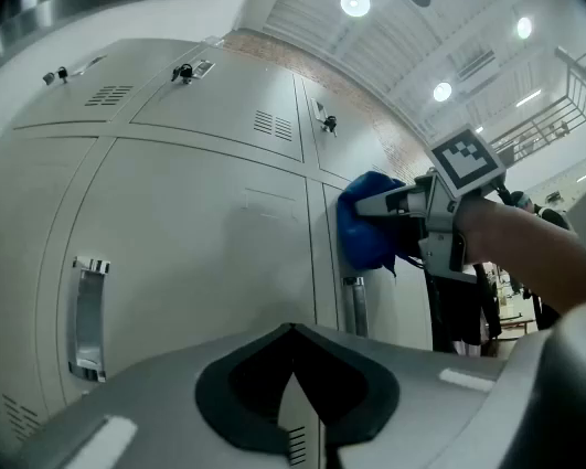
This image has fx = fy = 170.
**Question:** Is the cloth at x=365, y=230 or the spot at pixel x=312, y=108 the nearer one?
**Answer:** The cloth at x=365, y=230.

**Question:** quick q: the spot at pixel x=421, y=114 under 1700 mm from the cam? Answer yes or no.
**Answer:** No.

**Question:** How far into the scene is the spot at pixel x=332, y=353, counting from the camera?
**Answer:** 65 mm.

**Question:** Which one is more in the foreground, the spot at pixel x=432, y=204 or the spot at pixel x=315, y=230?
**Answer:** The spot at pixel x=432, y=204.

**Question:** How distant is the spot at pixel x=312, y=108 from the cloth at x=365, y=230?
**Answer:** 344 mm.

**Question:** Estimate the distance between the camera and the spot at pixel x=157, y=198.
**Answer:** 139 mm.

